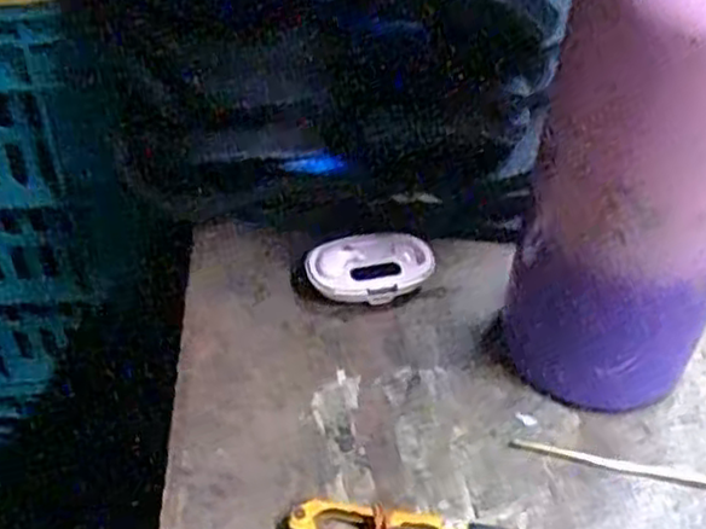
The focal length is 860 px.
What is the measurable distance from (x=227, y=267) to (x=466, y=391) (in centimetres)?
14.4

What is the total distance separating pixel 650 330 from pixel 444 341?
0.313ft

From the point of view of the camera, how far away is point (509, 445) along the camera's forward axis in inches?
14.68

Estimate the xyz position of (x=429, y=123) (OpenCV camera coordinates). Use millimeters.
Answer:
(39, -72, 438)

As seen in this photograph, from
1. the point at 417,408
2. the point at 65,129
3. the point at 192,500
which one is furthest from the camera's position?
the point at 65,129

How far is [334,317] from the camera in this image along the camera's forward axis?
42.2 centimetres

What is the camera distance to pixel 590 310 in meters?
0.40

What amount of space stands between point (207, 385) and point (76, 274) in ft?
0.77

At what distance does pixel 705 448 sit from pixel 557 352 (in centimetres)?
7.5

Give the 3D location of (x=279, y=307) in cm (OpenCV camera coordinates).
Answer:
(-3.6, 2.1, 42.7)

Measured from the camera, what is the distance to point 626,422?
14.95 inches

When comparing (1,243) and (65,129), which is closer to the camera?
(65,129)

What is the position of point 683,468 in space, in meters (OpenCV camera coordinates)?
(0.141, 0.087, 0.363)

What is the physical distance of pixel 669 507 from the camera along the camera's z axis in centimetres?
35.1

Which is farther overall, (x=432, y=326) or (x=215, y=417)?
(x=432, y=326)

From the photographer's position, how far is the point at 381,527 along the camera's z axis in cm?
33.5

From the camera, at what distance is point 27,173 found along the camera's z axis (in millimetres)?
521

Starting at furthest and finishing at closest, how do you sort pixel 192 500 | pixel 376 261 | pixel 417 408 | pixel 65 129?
pixel 65 129 > pixel 376 261 > pixel 417 408 > pixel 192 500

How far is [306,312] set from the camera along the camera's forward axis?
42.5cm

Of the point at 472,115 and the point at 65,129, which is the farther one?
the point at 65,129

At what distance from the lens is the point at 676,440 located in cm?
37.4

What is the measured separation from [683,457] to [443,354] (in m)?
0.12

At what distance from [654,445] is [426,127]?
7.41 inches
